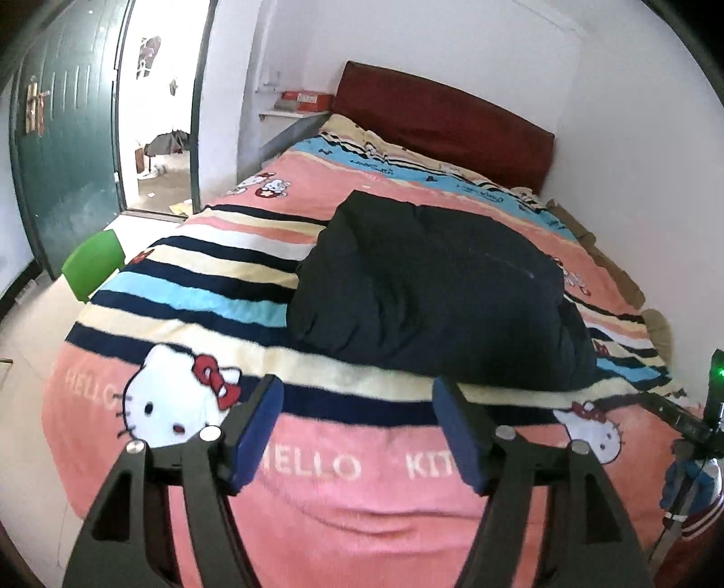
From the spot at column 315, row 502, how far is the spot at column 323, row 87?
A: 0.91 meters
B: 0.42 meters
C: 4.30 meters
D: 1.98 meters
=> D: 1.98 meters
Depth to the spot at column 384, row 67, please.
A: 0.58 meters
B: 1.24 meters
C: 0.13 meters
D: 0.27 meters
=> B: 1.24 meters
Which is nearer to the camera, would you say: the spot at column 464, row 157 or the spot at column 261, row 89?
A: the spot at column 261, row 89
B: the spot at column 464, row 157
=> A: the spot at column 261, row 89
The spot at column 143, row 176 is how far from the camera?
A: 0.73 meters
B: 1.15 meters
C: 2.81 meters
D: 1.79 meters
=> D: 1.79 meters
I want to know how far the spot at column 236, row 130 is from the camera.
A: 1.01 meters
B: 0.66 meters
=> A: 1.01 meters
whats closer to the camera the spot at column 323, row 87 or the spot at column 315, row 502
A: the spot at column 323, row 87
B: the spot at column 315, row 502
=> B: the spot at column 315, row 502
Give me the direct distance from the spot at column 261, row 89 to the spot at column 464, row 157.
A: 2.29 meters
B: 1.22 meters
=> B: 1.22 meters
